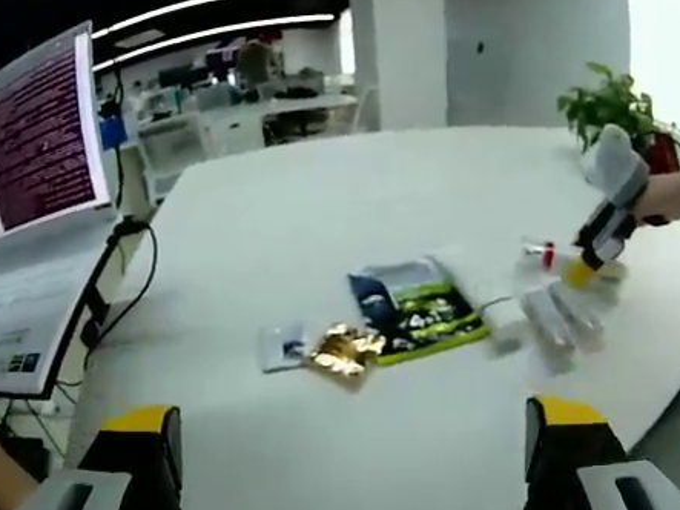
Query: What's the depth to the spot at (318,0)? Use a full sentence.
Result: Seen from the camera, the spot at (318,0) lies at a depth of 4.56 m.
Query: Distance between the small white sachet near (278,344) and the spot at (461,88) please
Use a full sentence.
Result: A string stretched from the small white sachet near (278,344) to the spot at (461,88) would measure 3.94 m.
Query: I need the actual distance from the gold packet near (338,349) to the potted plant near (608,111), not the on-screen one. Use a full sentence.
Result: Between the gold packet near (338,349) and the potted plant near (608,111), the distance is 1.04 m.
Query: Find the real distance, not the image one, between the spot at (243,106) and the spot at (318,0). Use a full sentence.
Result: The direct distance between the spot at (243,106) and the spot at (318,0) works out to 3.59 m.
Query: Less than 0.2 m from the camera: is that where the gold packet near (338,349) is?
Result: no
Query: Depth of the small white sachet near (278,344) from the viewer? Use a full sentence.
Result: The small white sachet near (278,344) has a depth from the camera of 0.33 m.
